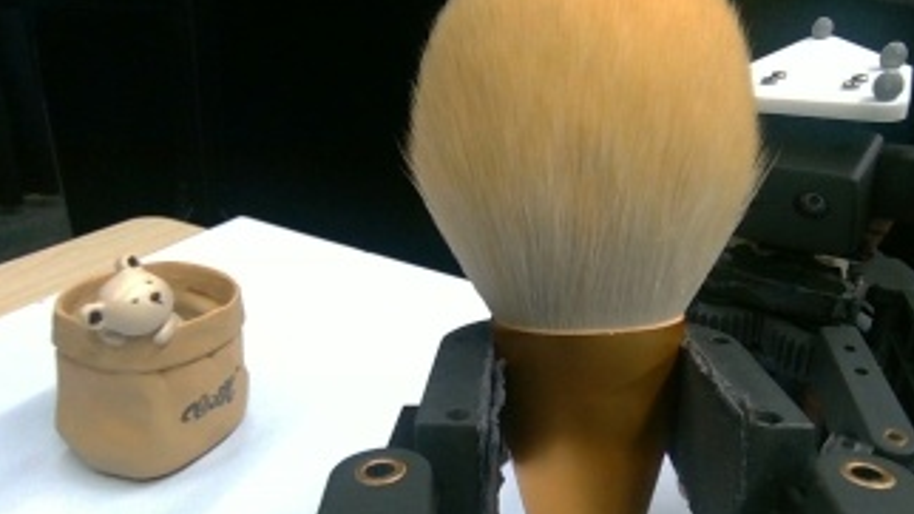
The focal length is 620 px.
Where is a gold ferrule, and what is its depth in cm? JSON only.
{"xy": [586, 413], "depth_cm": 8.4}
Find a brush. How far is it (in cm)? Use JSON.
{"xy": [583, 149], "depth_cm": 6.7}
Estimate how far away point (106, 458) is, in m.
0.28
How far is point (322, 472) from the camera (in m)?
0.31
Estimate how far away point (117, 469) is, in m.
0.28
